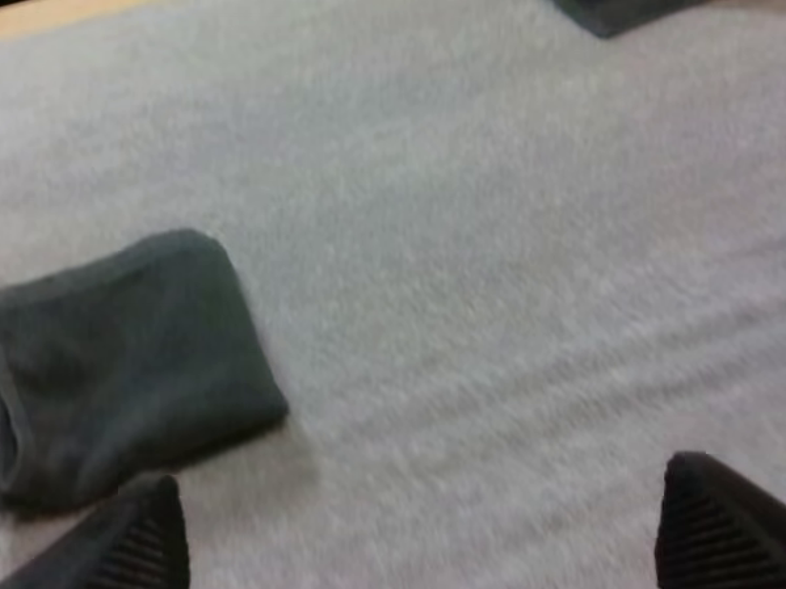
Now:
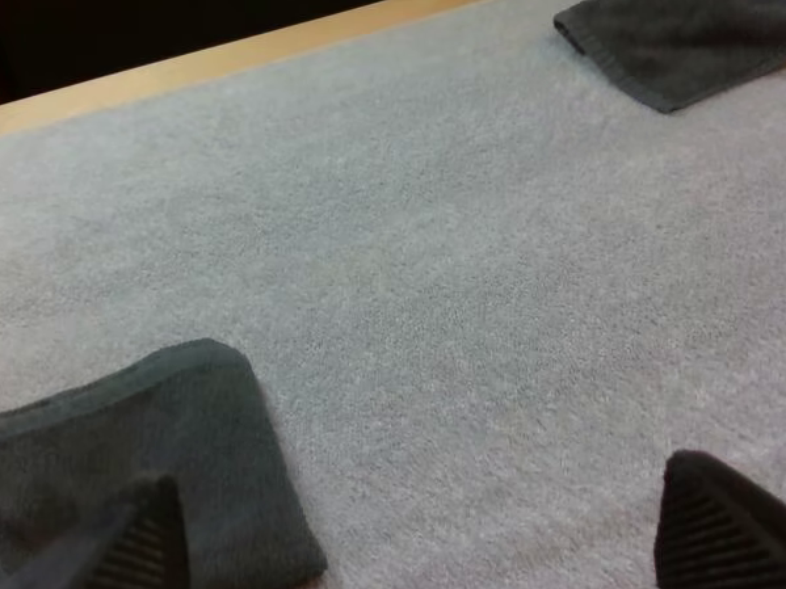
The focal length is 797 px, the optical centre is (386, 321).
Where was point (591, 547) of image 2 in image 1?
[503, 402]
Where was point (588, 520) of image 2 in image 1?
[503, 381]
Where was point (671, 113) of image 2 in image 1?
[608, 38]
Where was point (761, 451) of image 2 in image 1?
[648, 330]
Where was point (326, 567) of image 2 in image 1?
[288, 413]
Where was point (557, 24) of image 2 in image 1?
out of view
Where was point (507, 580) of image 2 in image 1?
[434, 426]
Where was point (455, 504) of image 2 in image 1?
[397, 369]
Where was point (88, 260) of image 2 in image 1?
[79, 159]
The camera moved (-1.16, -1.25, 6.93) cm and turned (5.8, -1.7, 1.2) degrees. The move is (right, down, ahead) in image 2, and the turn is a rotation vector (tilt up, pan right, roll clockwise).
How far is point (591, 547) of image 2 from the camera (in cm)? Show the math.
Match in image 1: (503, 402)
Lens distortion: small
Corrected for the turn = (503, 402) rotated by (-5.8, 1.7, -1.2) degrees = (532, 482)
Disparity in y = 482 - 547 = -65 px
Pixels from centre = 482 - 321 = 161 px
Depth = (focal length · move down - pixels from centre · move ahead) / disparity = (797 · (-1.25) - 161 · 6.93) / (-65) = (-996.25 - 1115.73) / (-65) = -2111.98 / (-65) = 32.5 cm
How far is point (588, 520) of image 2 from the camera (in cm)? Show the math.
Match in image 1: (503, 381)
Lens distortion: small
Corrected for the turn = (503, 381) rotated by (-5.8, 1.7, -1.2) degrees = (531, 461)
Disparity in y = 461 - 520 = -59 px
Pixels from centre = 461 - 321 = 140 px
Depth = (focal length · move down - pixels from centre · move ahead) / disparity = (797 · (-1.25) - 140 · 6.93) / (-59) = (-996.25 - 970.2) / (-59) = -1966.45 / (-59) = 33.3 cm
